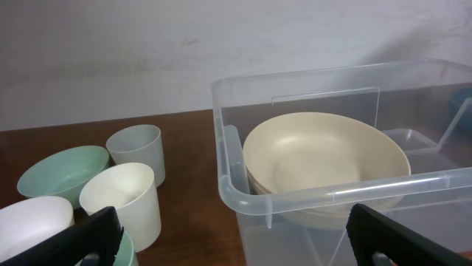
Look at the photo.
Query: To centre the cup @ (x=135, y=151) in a zoomed-in view, which direction should the view window pan, right or left?
Result: left
Query: Suppose a robot must pull the cup @ (x=135, y=151), not push it, so it ends up further off-centre in the image. Which side of the cup @ (x=135, y=151) should the gripper hold, right or left?
Result: left
